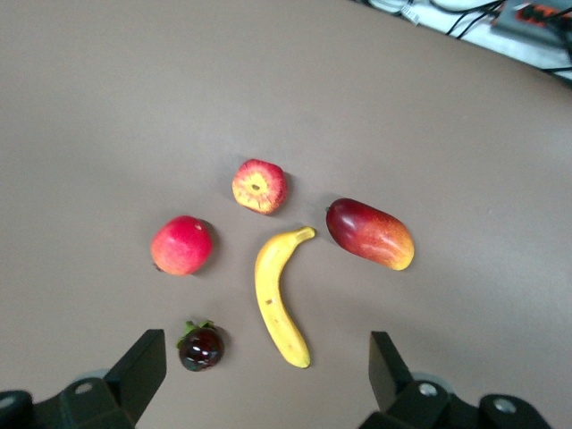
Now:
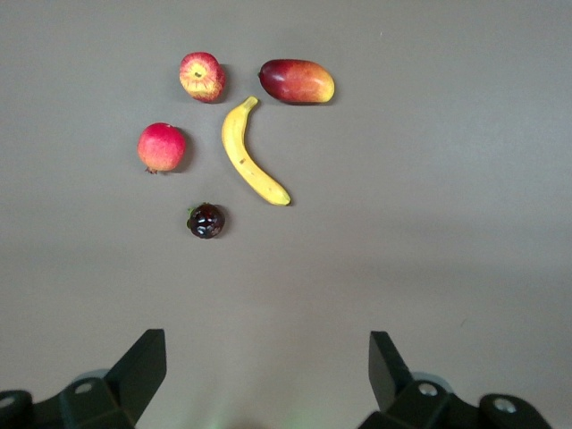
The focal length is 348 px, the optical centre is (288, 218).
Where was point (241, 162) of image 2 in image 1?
[268, 302]
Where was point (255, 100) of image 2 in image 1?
[311, 234]
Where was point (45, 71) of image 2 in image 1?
[90, 107]
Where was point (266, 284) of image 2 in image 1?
out of view
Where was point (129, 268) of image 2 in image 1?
[92, 357]
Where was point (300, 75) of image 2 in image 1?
[376, 230]
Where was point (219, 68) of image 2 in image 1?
[283, 186]
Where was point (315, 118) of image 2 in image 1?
[374, 277]
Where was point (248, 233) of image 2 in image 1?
[244, 376]
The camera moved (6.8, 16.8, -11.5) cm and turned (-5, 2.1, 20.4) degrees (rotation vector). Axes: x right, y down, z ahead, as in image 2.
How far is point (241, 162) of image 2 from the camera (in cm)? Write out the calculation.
Same point in image 1: (268, 302)
Lens distortion: small
Corrected for the turn = (268, 302) rotated by (5, -2.1, -20.4) degrees = (281, 275)
Parallax in y = 275 - 162 = 113 px
Pixels from centre = 275 - 218 = 57 px
Depth = (focal length * move down - pixels from centre * move ahead) / parallax = (348 * 16.8 - 57 * (-11.5)) / 113 = (5846.4 - (-655.5)) / 113 = 6501.9 / 113 = 57.5 cm
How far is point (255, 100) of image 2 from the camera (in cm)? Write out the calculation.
Same point in image 1: (311, 234)
Lens distortion: small
Corrected for the turn = (311, 234) rotated by (5, -2.1, -20.4) degrees = (297, 197)
Parallax in y = 197 - 100 = 97 px
Pixels from centre = 197 - 218 = -21 px
Depth = (focal length * move down - pixels from centre * move ahead) / parallax = (348 * 16.8 - (-21) * (-11.5)) / 97 = (5846.4 - 241.5) / 97 = 5604.9 / 97 = 57.8 cm
